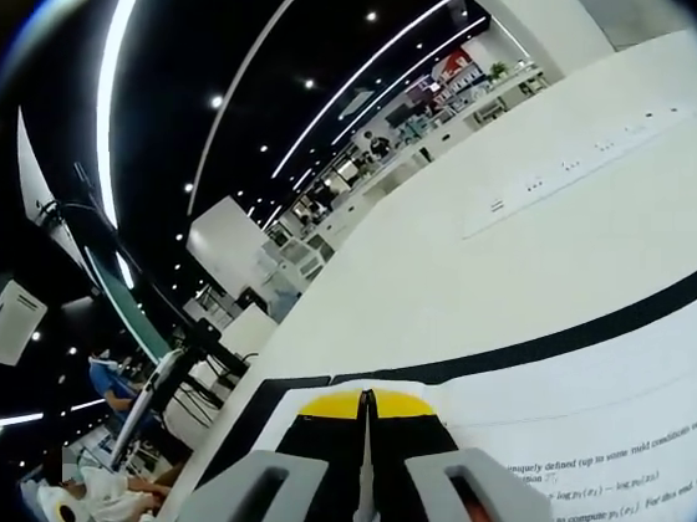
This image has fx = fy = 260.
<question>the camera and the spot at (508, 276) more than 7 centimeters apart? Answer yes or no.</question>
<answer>Yes.</answer>
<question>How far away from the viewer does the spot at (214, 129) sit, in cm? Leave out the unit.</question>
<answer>270.3</answer>
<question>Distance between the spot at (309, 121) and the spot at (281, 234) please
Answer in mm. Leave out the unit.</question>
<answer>2334</answer>
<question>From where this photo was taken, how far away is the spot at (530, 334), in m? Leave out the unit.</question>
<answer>0.085</answer>
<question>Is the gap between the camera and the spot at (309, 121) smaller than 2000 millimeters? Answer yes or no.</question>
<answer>No.</answer>
